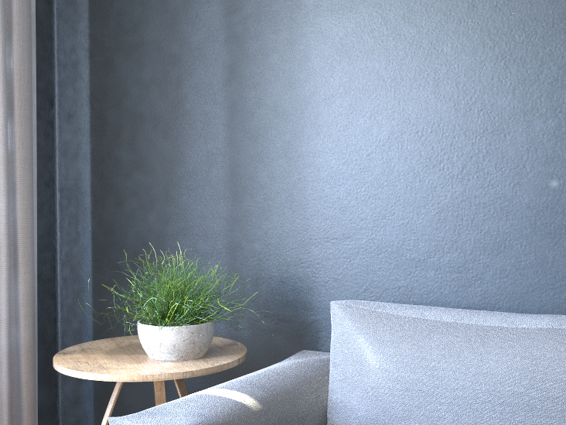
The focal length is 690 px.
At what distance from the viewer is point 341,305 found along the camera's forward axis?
191 cm

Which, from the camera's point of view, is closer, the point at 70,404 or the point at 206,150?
the point at 206,150

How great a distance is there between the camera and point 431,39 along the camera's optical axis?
2094 mm

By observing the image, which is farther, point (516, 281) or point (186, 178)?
point (186, 178)

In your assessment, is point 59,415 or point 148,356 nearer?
point 148,356

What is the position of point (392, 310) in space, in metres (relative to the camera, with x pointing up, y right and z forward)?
(-0.27, 0.30, 1.87)

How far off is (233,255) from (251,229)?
0.12 m

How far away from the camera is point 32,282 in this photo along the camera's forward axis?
8.25 ft

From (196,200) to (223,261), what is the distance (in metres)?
0.25

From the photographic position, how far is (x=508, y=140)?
1984mm

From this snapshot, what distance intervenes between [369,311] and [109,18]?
163cm

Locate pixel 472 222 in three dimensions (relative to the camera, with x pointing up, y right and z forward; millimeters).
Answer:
(-30, 565, 2038)

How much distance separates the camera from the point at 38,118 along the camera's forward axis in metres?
2.81

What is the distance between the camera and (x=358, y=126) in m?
2.22

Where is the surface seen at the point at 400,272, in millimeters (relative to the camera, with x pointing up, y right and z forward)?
(-187, 371, 2149)

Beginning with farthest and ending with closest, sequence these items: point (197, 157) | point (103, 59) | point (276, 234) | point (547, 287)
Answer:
point (103, 59)
point (197, 157)
point (276, 234)
point (547, 287)

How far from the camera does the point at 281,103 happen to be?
7.73ft

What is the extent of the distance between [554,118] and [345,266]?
782 millimetres

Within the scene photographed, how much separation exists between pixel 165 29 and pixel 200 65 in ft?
0.73

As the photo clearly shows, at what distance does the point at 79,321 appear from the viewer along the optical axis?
284 centimetres

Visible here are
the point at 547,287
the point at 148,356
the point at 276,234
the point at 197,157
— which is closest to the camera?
the point at 547,287

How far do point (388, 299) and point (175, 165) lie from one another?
0.96 meters

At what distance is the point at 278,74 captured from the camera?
7.74 feet
